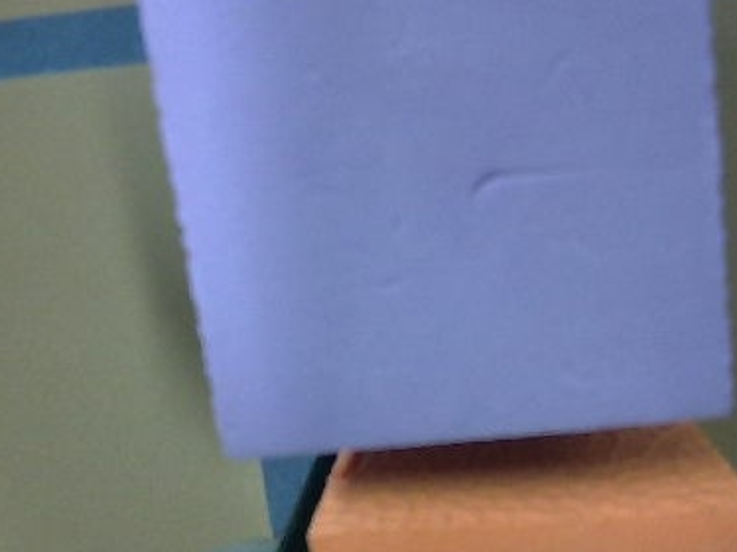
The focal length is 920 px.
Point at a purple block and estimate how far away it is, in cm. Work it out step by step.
Position in the image: (440, 119)
Edge pixels: (178, 205), (718, 145)
Span in the image = √((718 − 178)² + (205 − 145)²) = 543 px
Real span ≈ 6.0 cm
Distance = focal length × real span ÷ span in the image = 920 × 6.0 ÷ 543 = 10.2 cm
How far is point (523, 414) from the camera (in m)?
0.106
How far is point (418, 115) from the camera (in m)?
0.101
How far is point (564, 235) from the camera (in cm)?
10.3
